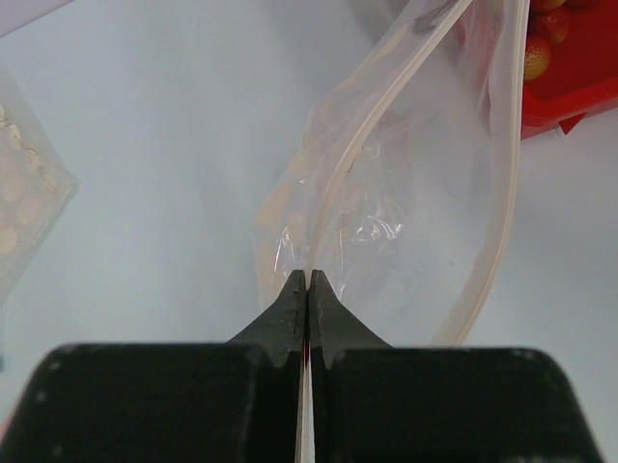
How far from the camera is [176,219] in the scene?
381 mm

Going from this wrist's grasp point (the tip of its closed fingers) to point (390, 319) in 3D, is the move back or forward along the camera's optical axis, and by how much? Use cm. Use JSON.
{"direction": "forward", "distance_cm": 17.0}

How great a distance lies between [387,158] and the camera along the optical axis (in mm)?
349

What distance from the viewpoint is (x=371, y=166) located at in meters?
0.348

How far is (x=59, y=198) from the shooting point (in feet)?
1.359

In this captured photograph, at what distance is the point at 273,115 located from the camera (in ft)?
1.265

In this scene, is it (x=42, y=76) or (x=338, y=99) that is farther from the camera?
(x=42, y=76)

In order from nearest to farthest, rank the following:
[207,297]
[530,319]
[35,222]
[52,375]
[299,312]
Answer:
1. [52,375]
2. [299,312]
3. [530,319]
4. [207,297]
5. [35,222]

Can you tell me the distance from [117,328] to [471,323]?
32.8 cm

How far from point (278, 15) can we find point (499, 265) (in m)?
0.344

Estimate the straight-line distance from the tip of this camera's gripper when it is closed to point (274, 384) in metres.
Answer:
0.107

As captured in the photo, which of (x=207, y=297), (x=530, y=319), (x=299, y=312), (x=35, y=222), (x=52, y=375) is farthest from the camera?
(x=35, y=222)

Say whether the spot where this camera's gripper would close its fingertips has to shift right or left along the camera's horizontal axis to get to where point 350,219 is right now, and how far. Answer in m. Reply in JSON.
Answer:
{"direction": "right", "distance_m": 0.036}

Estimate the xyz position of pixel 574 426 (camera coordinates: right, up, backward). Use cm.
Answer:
(2.1, -1.6, -2.9)

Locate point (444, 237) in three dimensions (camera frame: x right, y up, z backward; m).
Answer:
(0.118, -0.007, -0.331)

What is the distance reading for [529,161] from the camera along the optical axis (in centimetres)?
32.6

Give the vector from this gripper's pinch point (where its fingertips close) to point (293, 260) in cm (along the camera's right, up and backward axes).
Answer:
(-1.5, -0.9, -18.5)

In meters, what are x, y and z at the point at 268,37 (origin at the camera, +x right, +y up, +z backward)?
(-0.047, 0.211, -0.408)

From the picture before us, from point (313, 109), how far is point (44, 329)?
0.356 metres

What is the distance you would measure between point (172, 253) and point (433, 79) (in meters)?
0.305

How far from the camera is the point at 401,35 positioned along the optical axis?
365 mm

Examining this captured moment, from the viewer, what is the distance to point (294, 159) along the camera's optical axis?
36.8cm

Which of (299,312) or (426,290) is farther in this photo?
(426,290)

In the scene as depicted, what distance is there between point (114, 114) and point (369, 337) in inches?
17.54

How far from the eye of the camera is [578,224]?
0.307 metres

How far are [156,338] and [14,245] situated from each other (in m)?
0.206

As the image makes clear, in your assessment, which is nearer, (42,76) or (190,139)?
(190,139)
